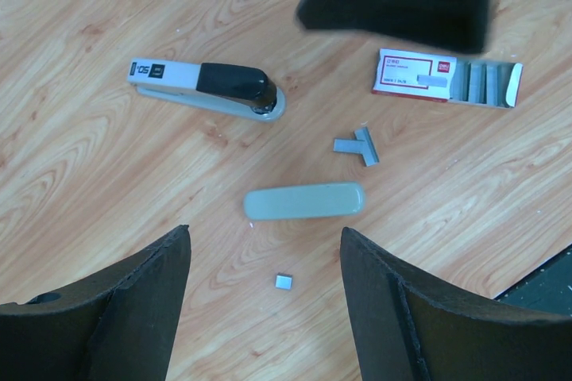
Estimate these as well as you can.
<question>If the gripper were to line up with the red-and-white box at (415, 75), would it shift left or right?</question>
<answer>Right</answer>
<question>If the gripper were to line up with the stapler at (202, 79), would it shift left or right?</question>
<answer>Left</answer>
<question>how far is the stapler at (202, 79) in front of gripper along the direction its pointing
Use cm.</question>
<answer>Roughly 18.1 cm</answer>
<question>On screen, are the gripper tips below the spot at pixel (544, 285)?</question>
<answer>No</answer>
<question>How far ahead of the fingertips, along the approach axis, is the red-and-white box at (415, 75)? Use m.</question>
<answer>Roughly 0.197 m</answer>
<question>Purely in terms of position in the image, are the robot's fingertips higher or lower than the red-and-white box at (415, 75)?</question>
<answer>Lower</answer>
